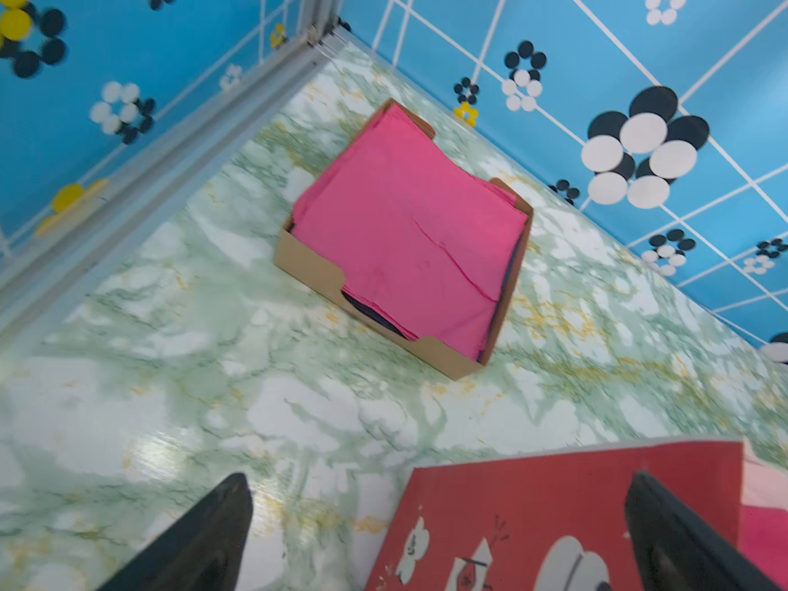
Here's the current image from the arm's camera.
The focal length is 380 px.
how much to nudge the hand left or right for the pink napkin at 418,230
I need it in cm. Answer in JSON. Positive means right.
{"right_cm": -1.3}
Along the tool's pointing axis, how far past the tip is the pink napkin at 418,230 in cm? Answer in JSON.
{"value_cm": 30.3}
